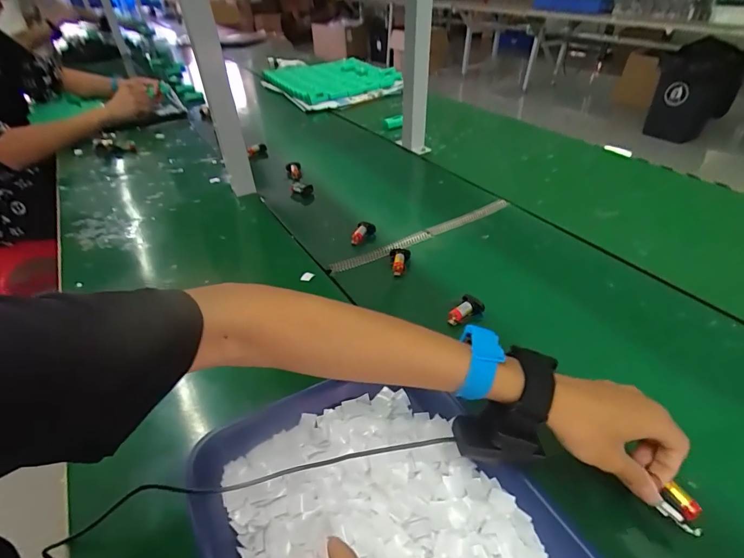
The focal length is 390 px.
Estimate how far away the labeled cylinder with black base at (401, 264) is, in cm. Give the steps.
Edges: (400, 248), (400, 277)
Real size ≈ 4.5 cm
Size in pixels = 277 − 248 = 29 px
Distance from the camera = focal length × real size / size in pixels = 390 × 4.5 / 29 = 60.5 cm
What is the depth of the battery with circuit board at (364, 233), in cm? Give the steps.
Edges: (352, 233), (374, 233)
Real size ≈ 3.9 cm
Size in pixels = 374 − 352 = 22 px
Distance from the camera = focal length × real size / size in pixels = 390 × 3.9 / 22 = 69.1 cm
